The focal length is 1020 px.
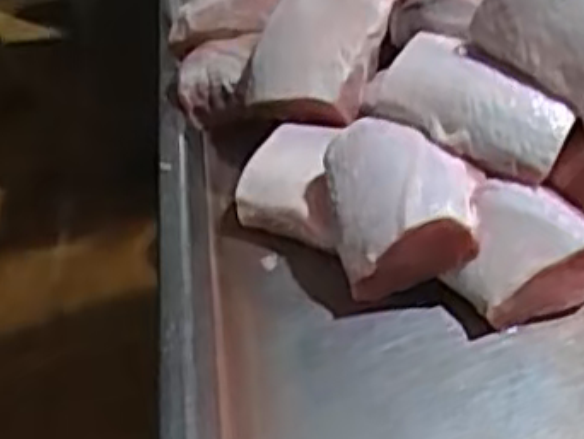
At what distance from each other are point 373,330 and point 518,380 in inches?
4.77

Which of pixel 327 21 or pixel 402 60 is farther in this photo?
pixel 327 21

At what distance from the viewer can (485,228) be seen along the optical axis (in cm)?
81.3

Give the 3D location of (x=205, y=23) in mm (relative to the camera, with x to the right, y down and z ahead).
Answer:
(-91, -208, 1088)

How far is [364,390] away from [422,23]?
37.1cm

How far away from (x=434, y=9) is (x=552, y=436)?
0.421 m

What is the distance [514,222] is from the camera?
813mm

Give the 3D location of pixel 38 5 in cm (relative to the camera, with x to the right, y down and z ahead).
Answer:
(-63.9, -53.9, 261.5)

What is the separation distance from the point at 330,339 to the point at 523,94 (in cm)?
25.3

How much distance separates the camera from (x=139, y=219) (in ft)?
7.048

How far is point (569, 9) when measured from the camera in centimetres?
81.8

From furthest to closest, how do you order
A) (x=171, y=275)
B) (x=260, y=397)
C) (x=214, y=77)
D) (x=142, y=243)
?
(x=142, y=243) > (x=214, y=77) > (x=171, y=275) > (x=260, y=397)

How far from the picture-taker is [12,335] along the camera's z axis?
186.1cm

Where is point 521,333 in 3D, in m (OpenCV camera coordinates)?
(0.183, 0.091, 0.807)

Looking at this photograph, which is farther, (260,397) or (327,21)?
(327,21)

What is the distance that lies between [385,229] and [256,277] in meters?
0.135

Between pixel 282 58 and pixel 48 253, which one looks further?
pixel 48 253

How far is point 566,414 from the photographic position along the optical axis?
0.733m

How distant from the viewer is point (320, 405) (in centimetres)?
75.7

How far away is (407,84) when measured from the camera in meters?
0.889

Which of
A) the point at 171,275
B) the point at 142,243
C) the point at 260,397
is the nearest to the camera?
the point at 260,397

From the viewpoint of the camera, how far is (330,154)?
2.822ft

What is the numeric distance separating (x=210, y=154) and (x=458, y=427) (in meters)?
0.432
